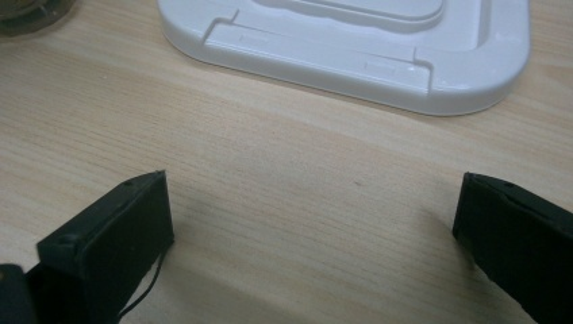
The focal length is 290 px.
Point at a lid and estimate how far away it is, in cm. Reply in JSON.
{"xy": [352, 41], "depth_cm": 12.8}
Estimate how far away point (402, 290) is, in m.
0.088
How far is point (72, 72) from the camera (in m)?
0.129
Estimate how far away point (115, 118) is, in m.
0.118
